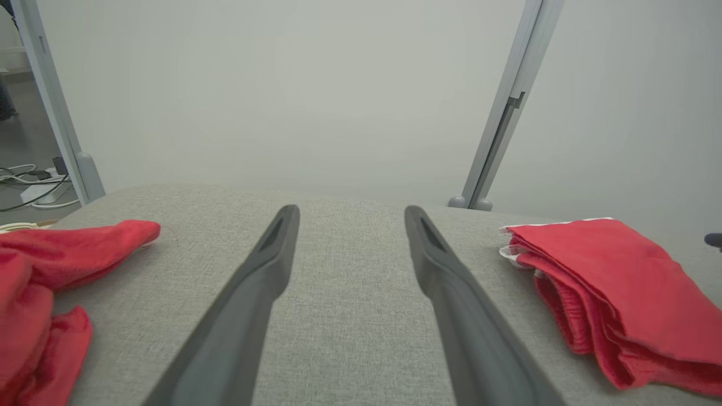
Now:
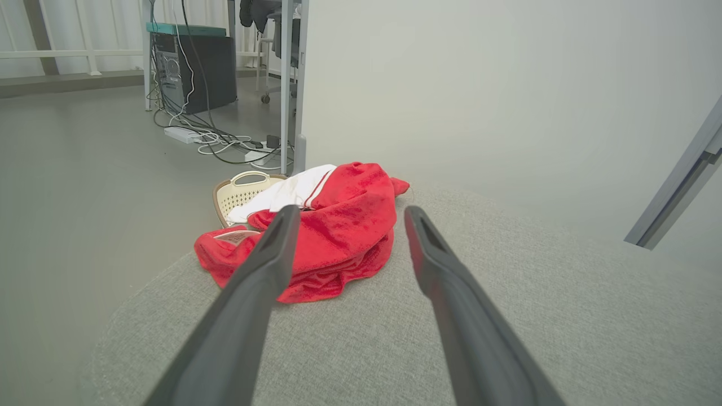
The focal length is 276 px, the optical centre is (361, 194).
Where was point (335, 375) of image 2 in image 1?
out of view
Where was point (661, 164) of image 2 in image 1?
[502, 120]
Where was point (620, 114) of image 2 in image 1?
[457, 75]
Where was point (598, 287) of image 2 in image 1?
hidden
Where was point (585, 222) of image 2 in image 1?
[448, 189]
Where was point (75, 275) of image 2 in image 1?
out of view
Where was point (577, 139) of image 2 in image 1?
[423, 107]
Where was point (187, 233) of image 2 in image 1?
out of view
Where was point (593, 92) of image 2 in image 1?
[428, 53]
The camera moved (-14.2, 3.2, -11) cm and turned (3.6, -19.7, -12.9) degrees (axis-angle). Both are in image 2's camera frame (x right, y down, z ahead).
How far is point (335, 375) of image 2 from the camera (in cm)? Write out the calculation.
Match in image 1: out of view, so can't triangulate
Estimated depth ≈ 19.3 cm
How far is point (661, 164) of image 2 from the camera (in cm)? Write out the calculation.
Match in image 1: (502, 120)
Lens distortion: too large to triangulate
Estimated depth ≈ 58.1 cm
